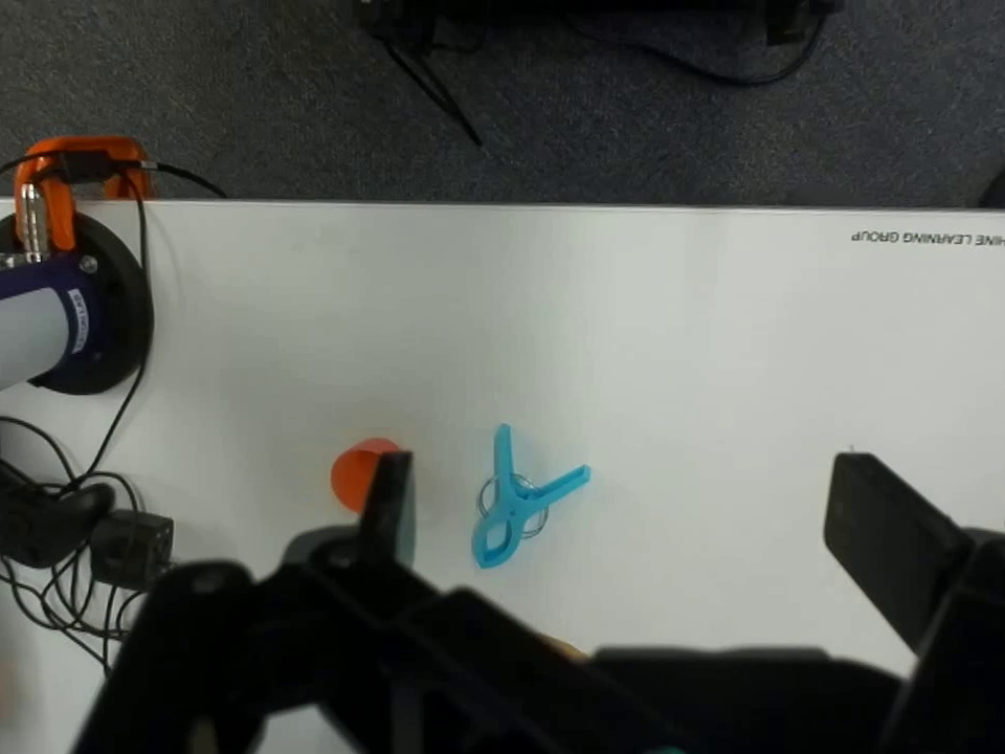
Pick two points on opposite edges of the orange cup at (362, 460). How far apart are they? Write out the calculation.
Physical size ≈ 6.0 cm
Opposite edges: (339, 501), (376, 438)
Size in the image = sqrt((376 - 339)^2 + (501 - 438)^2) = 73 px
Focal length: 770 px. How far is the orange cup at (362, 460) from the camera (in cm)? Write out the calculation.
Distance = focal length * physical size / size in the image = 770 * 6.0 / 73 = 63.3 cm
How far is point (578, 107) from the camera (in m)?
1.225
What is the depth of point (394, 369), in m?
0.620
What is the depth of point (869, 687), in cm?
9.0
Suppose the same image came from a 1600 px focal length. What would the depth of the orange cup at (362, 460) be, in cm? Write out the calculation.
Distance = focal length * physical size / size in the image = 1600 * 6.0 / 73 = 131.5 cm
